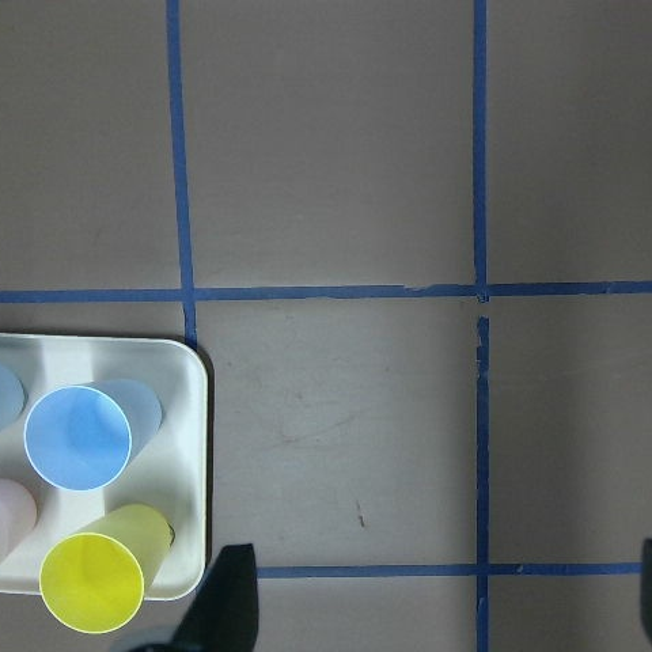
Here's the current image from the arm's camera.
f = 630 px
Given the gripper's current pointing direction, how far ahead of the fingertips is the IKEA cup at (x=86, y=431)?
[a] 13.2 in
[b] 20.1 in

a

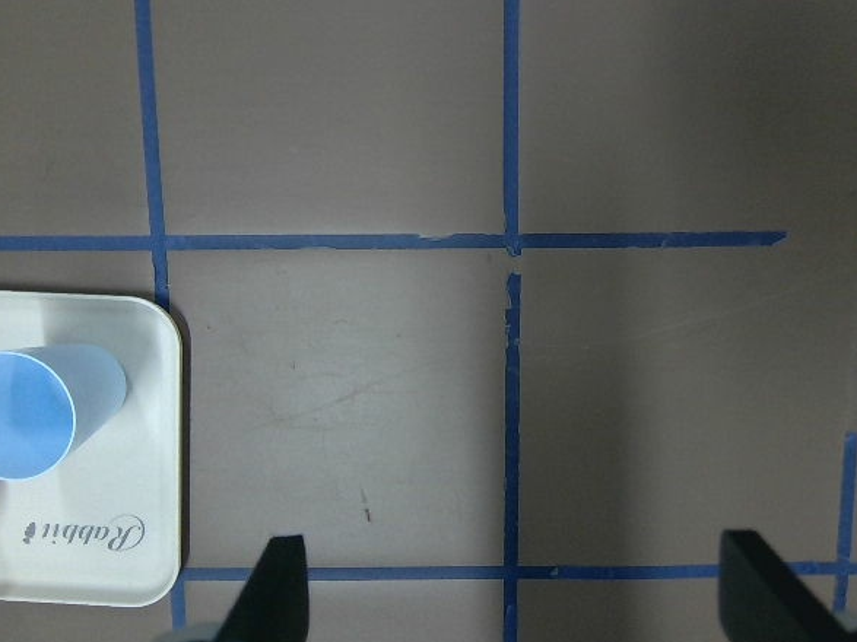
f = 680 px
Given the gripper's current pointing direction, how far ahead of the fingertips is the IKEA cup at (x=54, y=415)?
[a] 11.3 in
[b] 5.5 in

a

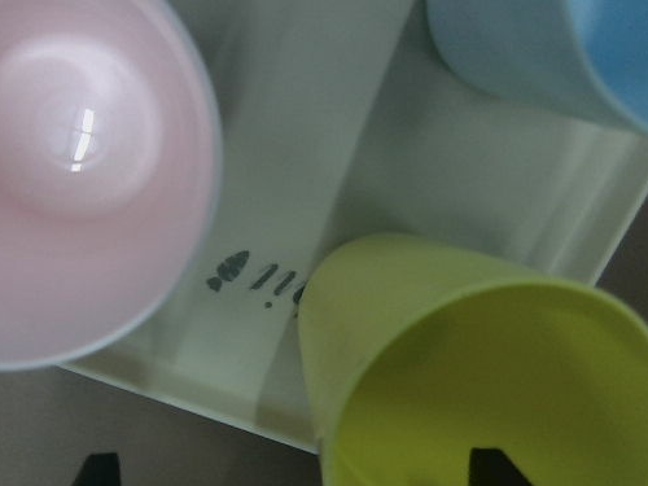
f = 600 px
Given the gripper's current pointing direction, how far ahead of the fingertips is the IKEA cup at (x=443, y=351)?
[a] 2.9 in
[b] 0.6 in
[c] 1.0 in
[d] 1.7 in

d

